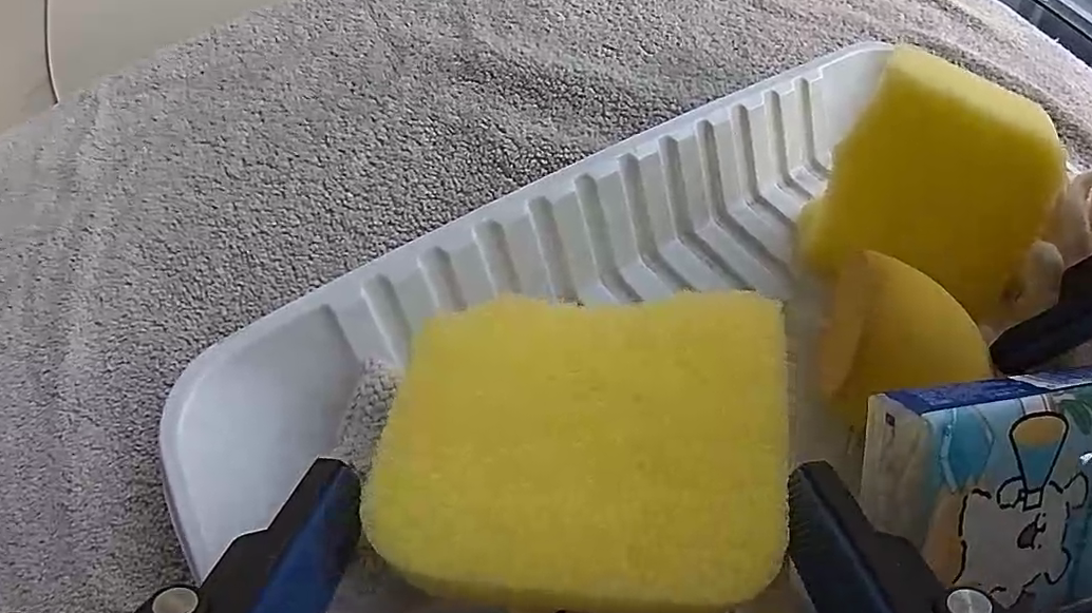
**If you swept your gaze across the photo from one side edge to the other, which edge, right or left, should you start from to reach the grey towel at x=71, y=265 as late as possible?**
Right.

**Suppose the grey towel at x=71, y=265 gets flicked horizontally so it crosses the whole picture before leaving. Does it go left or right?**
Right.

